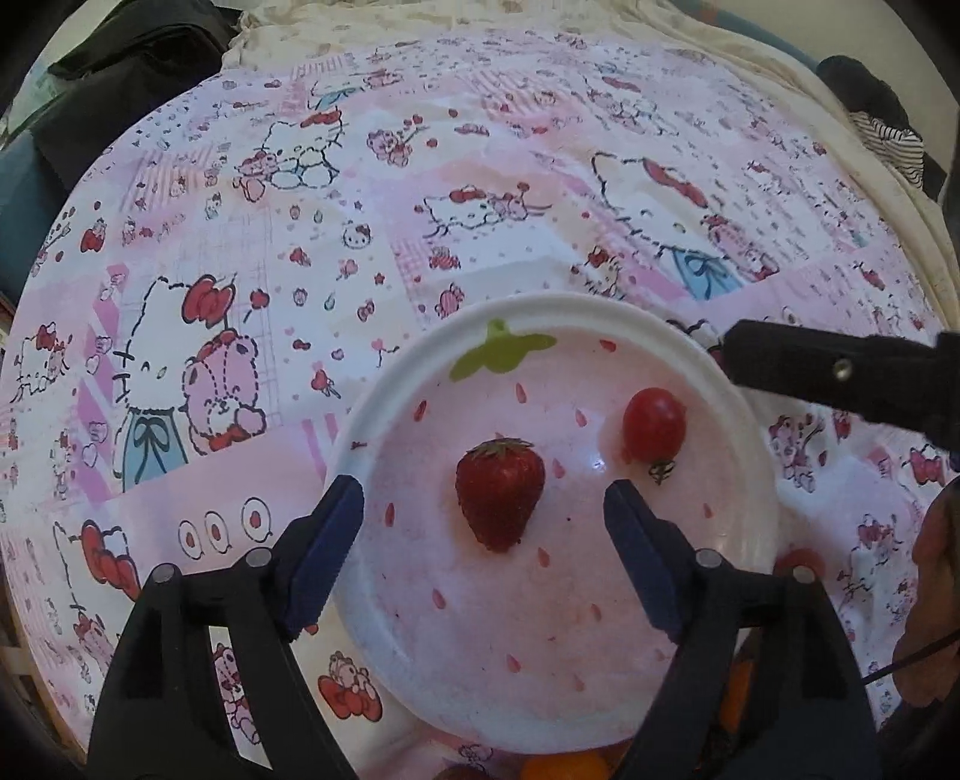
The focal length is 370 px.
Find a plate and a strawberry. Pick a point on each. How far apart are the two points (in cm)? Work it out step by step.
Plate: pixel (531, 648), depth: about 12.4 cm
Strawberry: pixel (501, 475), depth: about 13.0 cm
Offset across the image: about 7.9 cm
Depth offset = 13.0 - 12.4 = 0.6 cm
Total distance = sqrt(offset across the image^2 + depth offset^2) = sqrt(7.9^2 + 0.6^2) = 7.9 cm
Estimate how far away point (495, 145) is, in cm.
23.5
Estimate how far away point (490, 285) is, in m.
0.172
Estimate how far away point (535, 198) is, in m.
0.207
